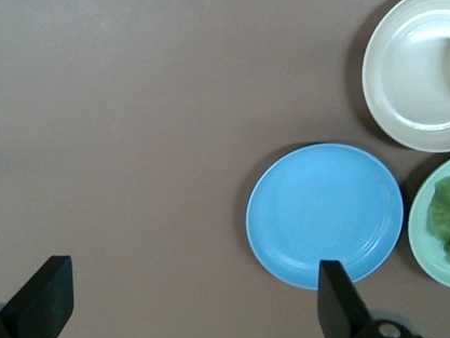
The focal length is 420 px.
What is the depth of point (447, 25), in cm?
48.9
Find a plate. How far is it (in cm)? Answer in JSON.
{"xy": [325, 203], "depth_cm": 53.9}
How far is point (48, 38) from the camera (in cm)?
50.3
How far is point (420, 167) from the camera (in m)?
0.534
